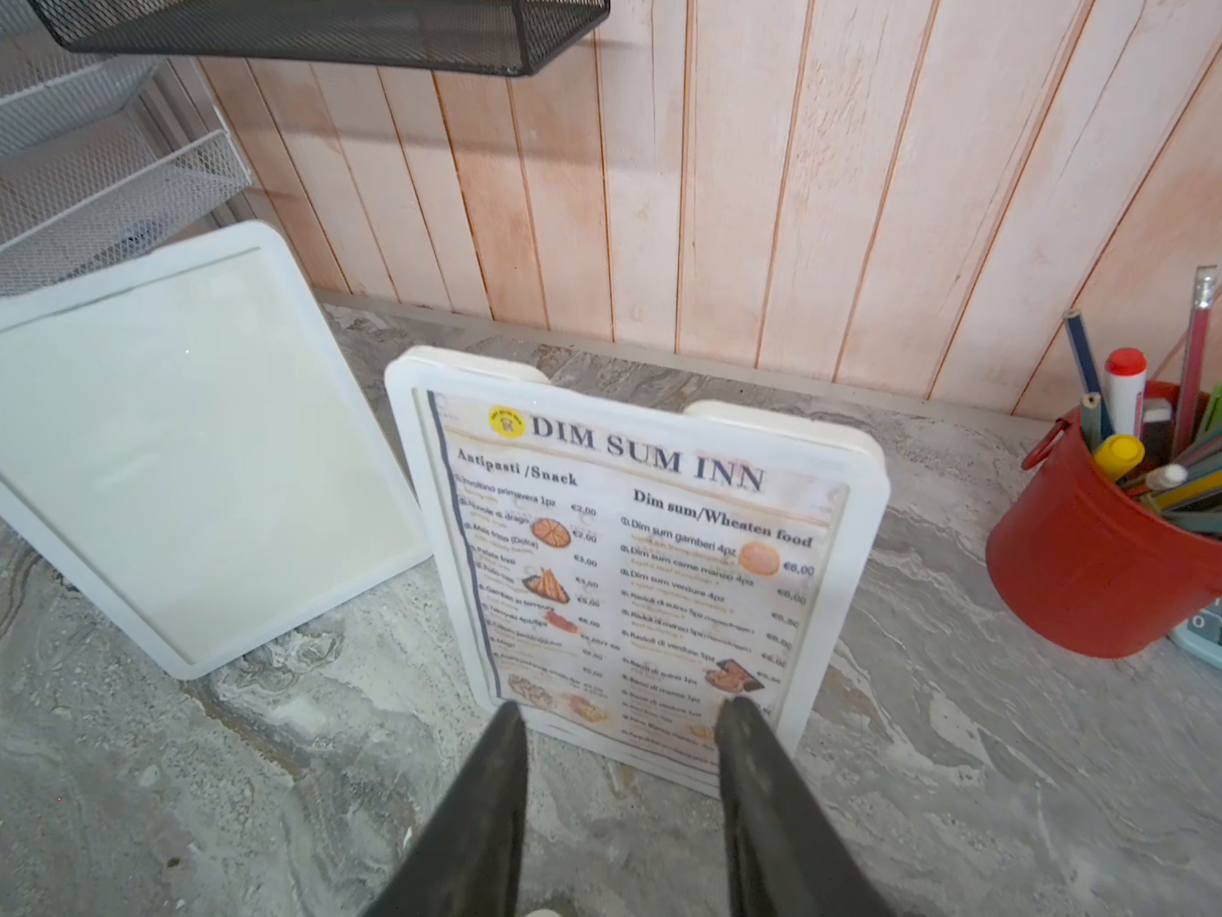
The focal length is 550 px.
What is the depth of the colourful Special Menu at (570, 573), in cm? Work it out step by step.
Actual size ≈ 15.0 cm
Edges: (438, 544), (811, 626)
Apparent size = sqrt((811 - 438)^2 + (626 - 544)^2) = 382 px
Distance = focal length * actual size / apparent size = 550 * 15.0 / 382 = 21.6 cm
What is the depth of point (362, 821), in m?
0.293
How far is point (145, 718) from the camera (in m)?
0.335
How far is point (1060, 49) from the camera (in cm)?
31.2
